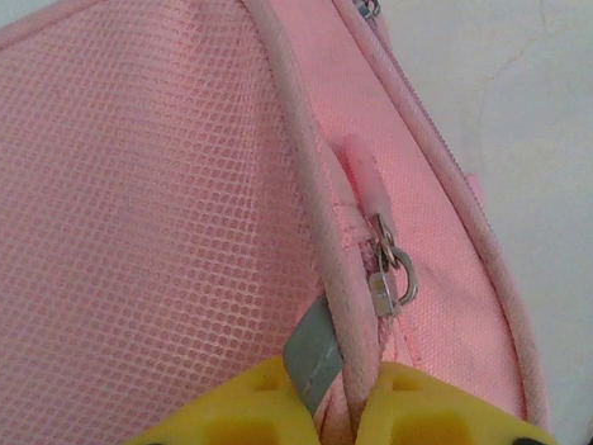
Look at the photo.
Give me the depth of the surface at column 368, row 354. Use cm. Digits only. 8.0
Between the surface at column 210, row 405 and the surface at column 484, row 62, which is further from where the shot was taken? surface at column 484, row 62
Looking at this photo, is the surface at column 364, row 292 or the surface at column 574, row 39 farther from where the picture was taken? surface at column 574, row 39
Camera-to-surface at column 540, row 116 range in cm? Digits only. 39.3
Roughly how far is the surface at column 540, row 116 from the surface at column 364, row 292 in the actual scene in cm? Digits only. 37.5
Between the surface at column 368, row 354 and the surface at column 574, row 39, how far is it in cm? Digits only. 45.8
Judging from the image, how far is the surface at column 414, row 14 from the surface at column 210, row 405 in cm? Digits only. 33.6
